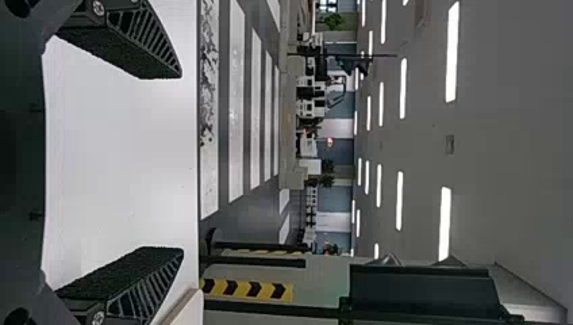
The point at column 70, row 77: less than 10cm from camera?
No.
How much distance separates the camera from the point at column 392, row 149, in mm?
7082mm.
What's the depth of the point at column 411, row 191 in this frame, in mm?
5535mm.
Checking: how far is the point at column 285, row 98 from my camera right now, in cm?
726.9cm.
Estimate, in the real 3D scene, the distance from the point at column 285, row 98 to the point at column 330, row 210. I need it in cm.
549.7cm.
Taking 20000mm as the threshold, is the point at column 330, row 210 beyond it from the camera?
No.
